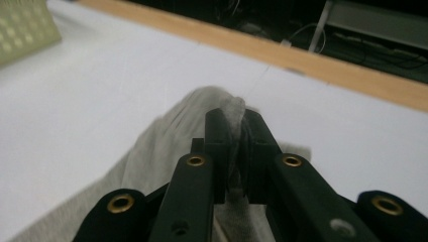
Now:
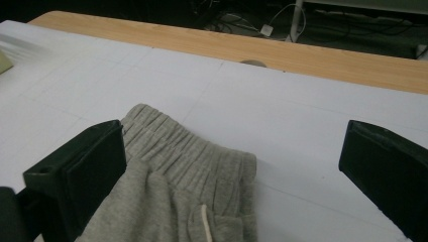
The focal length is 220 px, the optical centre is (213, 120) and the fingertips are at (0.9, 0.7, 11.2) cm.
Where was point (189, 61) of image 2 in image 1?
[235, 61]
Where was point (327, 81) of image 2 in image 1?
[369, 99]
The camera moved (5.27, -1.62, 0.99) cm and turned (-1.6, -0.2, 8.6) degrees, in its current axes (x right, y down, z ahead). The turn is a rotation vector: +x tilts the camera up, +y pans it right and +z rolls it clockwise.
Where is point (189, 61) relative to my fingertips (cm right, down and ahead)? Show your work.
Same point in image 1: (235, 61)
Lens distortion: small
Without the rotation = (235, 61) rotated by (1.6, 0.2, -8.6) degrees = (226, 52)
Disparity in x = 226 - 189 = 37 px
Pixels from centre = 226 - 213 = 13 px
Depth = (focal length * move right - pixels from centre * move ahead) / disparity = (220 * 5.27 - 13 * 0.99) / 37 = (1159.4 - 12.87) / 37 = 1146.53 / 37 = 31.0 cm
Right of the camera ~ -3.4 cm
Down from the camera ~ -8.5 cm
Offset = (right, down, depth) - fingertips = (-3.4, -8.5, 31.0) - (0.9, 0.7, 11.2) = (-4.3, -9.2, 19.8) cm
Between the fingers? no
